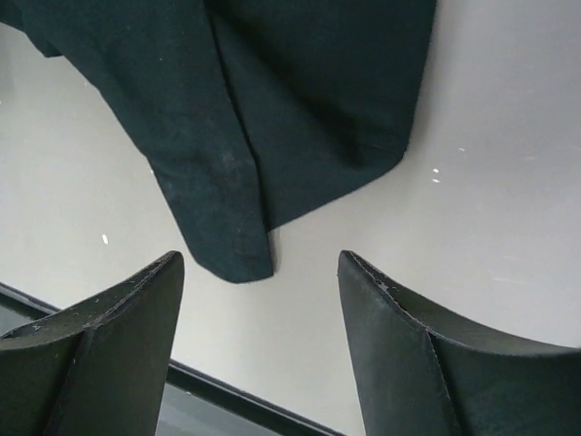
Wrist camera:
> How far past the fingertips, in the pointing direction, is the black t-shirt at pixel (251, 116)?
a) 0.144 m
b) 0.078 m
b) 0.078 m
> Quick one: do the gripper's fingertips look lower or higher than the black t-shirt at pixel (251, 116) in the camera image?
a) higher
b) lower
b) lower
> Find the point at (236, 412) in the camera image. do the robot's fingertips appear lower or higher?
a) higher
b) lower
a) higher
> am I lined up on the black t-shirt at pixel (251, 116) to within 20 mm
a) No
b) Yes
b) Yes
